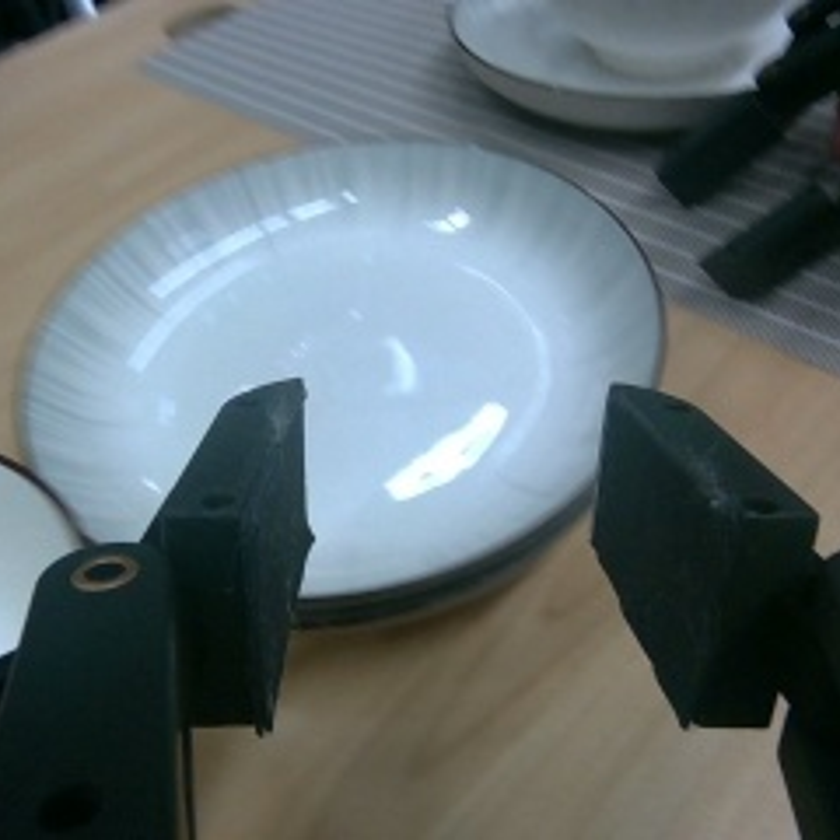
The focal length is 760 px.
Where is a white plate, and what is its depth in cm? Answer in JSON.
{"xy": [414, 274], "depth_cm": 26.4}
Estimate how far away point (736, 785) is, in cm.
16.2
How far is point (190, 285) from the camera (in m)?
0.26
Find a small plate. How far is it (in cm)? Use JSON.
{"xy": [512, 47], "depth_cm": 36.1}
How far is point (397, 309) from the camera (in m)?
0.26
